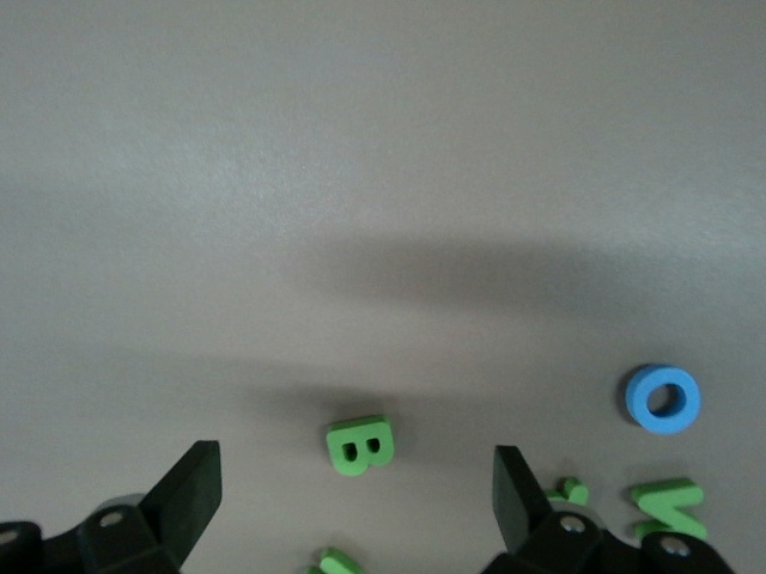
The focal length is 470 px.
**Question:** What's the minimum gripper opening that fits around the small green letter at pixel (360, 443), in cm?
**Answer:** 3.2 centimeters.

